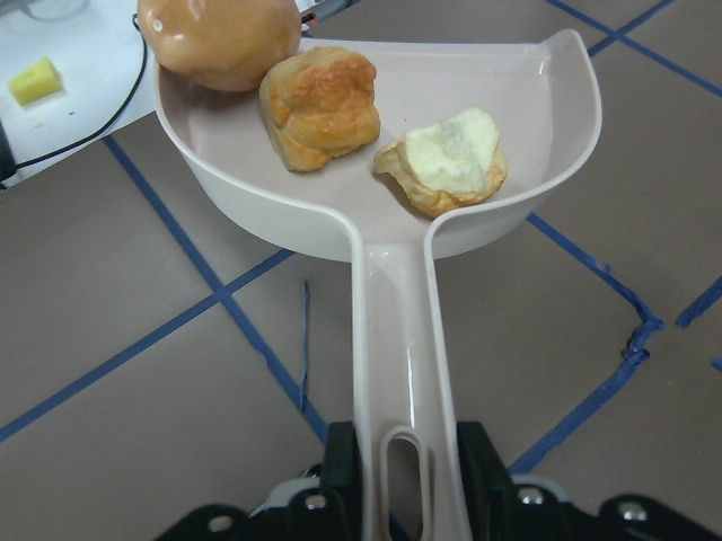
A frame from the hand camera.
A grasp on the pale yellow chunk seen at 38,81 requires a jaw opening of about 0.058 m.
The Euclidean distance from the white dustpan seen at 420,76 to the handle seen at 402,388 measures 0.175 m.
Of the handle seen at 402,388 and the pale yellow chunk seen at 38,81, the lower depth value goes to the handle.
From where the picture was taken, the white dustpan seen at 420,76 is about 0.266 m away.
